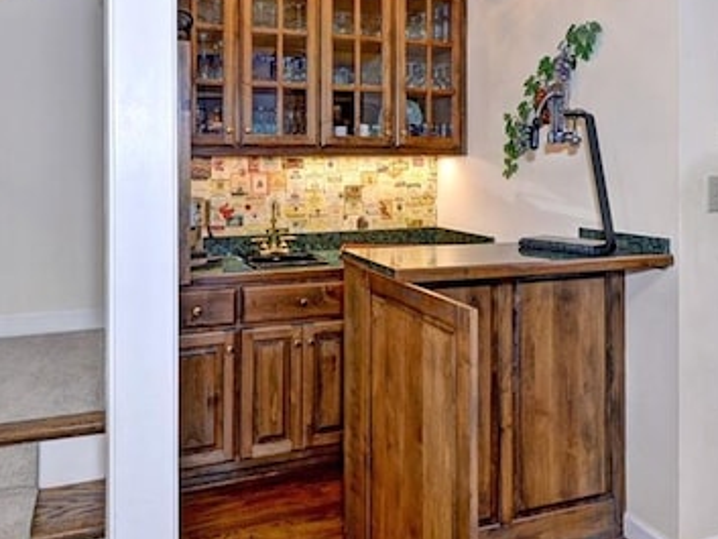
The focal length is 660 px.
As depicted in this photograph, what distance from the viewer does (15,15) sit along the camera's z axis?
2.88 meters

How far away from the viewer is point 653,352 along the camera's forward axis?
2407 millimetres

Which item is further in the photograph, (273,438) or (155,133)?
(273,438)

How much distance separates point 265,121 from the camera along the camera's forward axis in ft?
10.3

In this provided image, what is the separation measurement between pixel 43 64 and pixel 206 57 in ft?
2.47

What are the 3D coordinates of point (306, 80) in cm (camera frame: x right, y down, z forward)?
(-26, -94, 318)

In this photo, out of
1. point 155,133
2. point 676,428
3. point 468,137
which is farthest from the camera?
point 468,137

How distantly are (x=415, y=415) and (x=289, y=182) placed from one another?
1972 millimetres

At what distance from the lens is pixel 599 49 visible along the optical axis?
247 centimetres

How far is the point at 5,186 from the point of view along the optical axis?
9.71ft

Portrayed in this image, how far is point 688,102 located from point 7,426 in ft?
8.08

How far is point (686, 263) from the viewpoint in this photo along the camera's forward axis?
2280 millimetres

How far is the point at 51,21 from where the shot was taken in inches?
116

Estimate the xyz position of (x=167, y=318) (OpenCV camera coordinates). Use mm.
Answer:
(-447, 110, 1536)

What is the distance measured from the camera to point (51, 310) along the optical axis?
312 cm

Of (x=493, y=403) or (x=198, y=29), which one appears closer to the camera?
(x=493, y=403)

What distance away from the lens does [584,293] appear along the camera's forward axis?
2447mm

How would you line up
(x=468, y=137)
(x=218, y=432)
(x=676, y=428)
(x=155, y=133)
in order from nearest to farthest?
(x=155, y=133), (x=676, y=428), (x=218, y=432), (x=468, y=137)

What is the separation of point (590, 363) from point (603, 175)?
0.69 m

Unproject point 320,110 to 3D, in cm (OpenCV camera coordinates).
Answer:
(-19, -79, 320)

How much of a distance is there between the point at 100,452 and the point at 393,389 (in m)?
1.01

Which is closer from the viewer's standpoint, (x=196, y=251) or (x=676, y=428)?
(x=676, y=428)

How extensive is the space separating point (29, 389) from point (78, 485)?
44 centimetres
